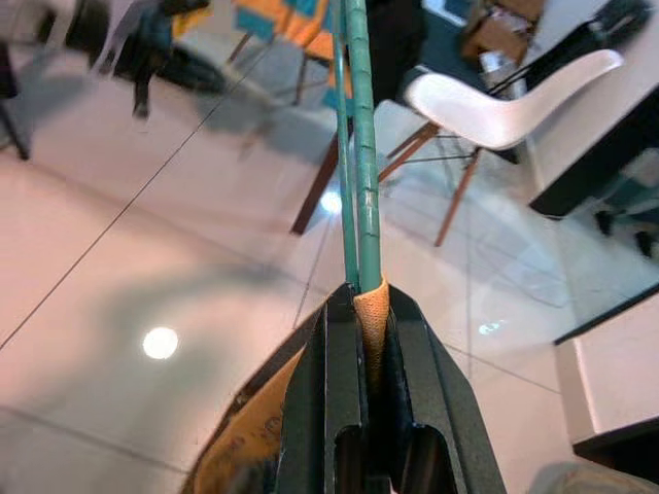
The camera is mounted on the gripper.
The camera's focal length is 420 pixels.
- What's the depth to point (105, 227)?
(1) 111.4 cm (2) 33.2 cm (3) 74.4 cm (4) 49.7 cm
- (1)
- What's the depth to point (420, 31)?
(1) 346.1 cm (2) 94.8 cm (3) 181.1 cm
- (2)
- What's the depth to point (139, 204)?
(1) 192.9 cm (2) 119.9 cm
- (2)
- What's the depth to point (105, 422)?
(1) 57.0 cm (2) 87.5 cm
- (2)
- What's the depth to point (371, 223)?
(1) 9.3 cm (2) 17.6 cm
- (1)
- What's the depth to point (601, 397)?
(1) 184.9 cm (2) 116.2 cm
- (2)
